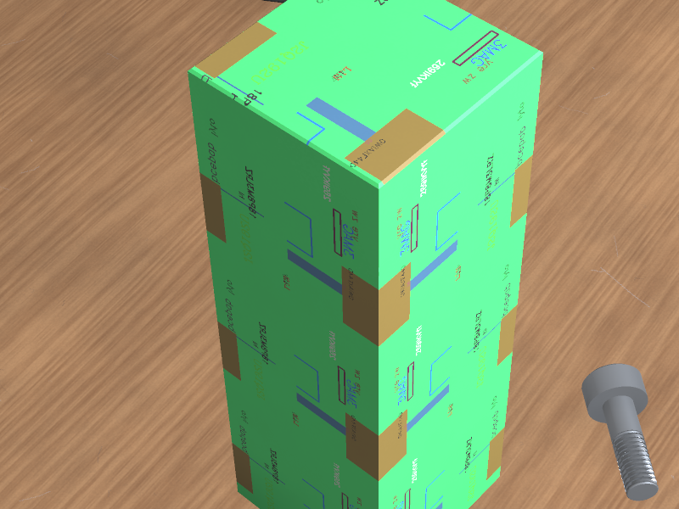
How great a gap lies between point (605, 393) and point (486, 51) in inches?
7.68

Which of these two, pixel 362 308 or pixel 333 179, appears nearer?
pixel 333 179

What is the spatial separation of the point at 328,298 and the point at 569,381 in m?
0.192

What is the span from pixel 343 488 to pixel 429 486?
33 millimetres

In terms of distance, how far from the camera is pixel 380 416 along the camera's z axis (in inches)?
18.24

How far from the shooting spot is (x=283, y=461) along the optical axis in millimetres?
528

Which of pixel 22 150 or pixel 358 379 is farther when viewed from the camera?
pixel 22 150

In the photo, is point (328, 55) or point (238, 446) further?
point (238, 446)

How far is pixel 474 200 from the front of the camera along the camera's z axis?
1.435ft

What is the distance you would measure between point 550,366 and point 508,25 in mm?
204

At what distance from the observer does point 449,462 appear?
528 millimetres

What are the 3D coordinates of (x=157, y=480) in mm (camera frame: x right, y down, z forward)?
(-67, 83, 578)

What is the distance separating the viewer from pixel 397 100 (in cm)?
41.1

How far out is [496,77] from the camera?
1.365 feet

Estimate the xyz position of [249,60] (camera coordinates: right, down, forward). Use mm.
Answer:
(-24, -52, 423)

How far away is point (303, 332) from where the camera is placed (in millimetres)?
464

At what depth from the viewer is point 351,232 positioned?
0.412 m
